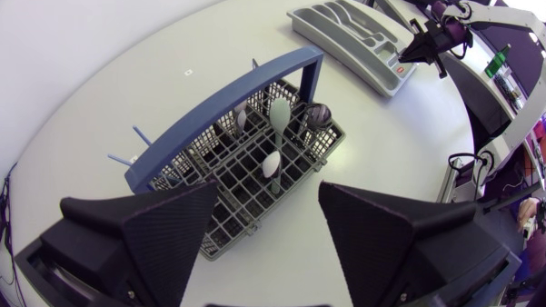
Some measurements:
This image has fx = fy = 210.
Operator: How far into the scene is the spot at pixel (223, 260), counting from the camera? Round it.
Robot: 28 cm.
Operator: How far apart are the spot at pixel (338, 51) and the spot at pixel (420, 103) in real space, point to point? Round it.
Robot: Close to 27 cm.
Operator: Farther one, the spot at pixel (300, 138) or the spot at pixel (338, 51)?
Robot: I think the spot at pixel (338, 51).
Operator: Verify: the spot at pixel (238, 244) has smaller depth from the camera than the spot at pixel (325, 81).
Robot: Yes.
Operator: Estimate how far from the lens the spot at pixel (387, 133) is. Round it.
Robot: It's about 40 cm away.
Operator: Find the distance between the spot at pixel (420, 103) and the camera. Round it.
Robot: Its depth is about 45 cm.
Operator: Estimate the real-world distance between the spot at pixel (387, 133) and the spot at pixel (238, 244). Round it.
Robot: Close to 36 cm.
